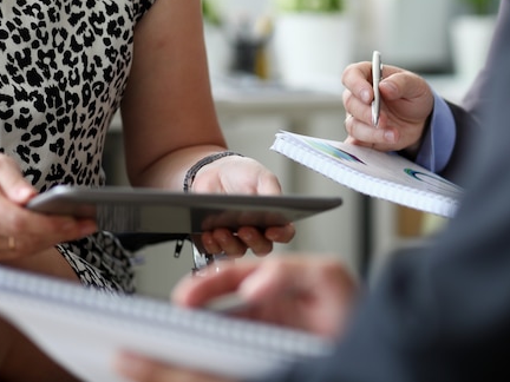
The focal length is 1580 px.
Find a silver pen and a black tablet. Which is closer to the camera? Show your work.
Silver pen: pixel (376, 86), depth: about 155.2 cm
Black tablet: pixel (176, 209), depth: about 125.1 cm
Depths: 125.1 < 155.2
Closer to the camera: black tablet
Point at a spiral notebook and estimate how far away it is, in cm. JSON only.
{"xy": [373, 173], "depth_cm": 137.8}
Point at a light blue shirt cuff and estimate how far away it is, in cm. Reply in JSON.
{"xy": [438, 138], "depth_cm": 162.4}
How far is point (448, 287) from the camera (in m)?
0.993
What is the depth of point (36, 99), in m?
1.574
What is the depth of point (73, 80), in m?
1.606
